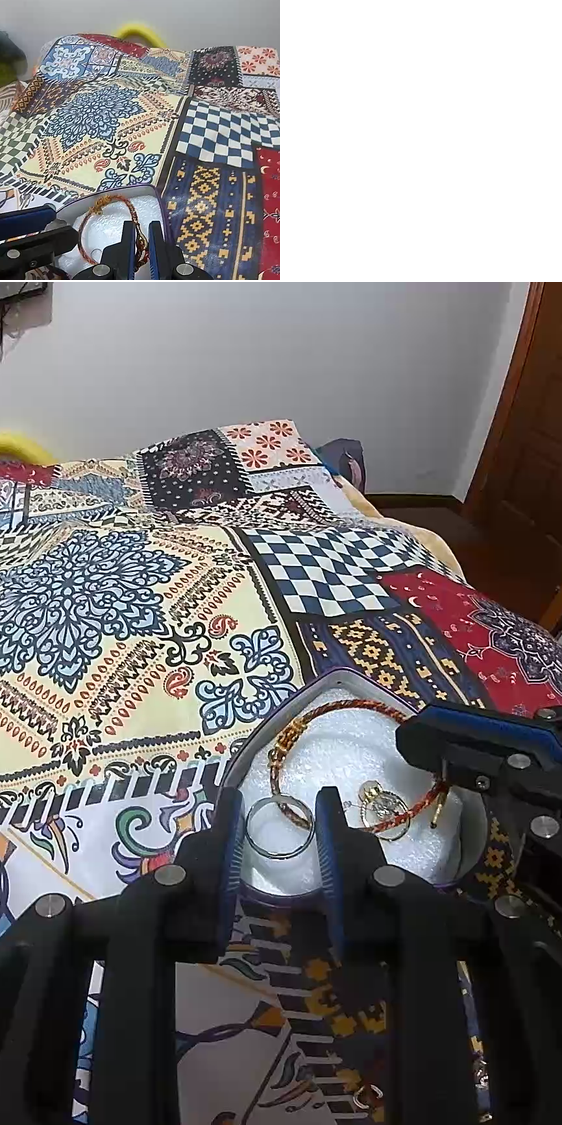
The point at x=73, y=224 sits 6.1 inches from the camera.
The distance between the lens and the point at x=99, y=116 is 10.3 inches.
The range from the camera to the point at x=14, y=279 is 2.8 inches.
The point at x=173, y=226 appears at a camera distance of 6.3 inches.
The point at x=125, y=182 has a depth from the camera of 7.8 inches.
The real-world distance between the point at x=173, y=226 and the point at x=208, y=45 is approximately 50.3 inches.
